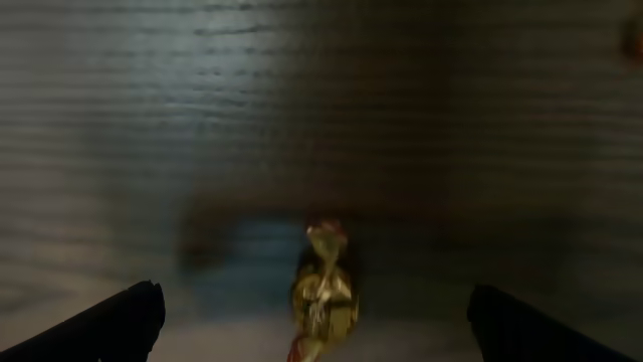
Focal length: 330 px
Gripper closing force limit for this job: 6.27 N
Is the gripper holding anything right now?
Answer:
No, there is nothing held between its fingers.
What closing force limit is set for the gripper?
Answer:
6.27 N
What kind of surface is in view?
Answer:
It is a dark surface with a streaky, wood-like grain.
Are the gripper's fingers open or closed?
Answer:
The fingers are open, with a wide gap between them.
